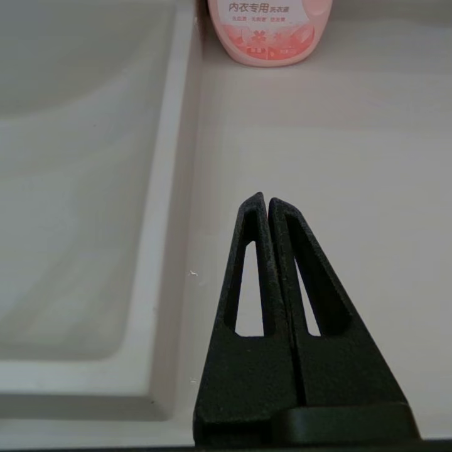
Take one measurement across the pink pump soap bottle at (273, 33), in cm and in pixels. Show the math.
Real size ≈ 9.5 cm
Edge pixels: (216, 33), (322, 33)
Size in the image = 322 − 216 = 106 px
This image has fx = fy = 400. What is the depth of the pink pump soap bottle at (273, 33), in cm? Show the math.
Depth = focal length × real size / size in the image = 400 × 9.5 / 106 = 35.8 cm
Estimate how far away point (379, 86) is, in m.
0.374
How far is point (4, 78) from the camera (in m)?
0.401
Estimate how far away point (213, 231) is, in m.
0.298
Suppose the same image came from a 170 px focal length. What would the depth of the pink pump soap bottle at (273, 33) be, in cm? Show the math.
Depth = focal length × real size / size in the image = 170 × 9.5 / 106 = 15.2 cm
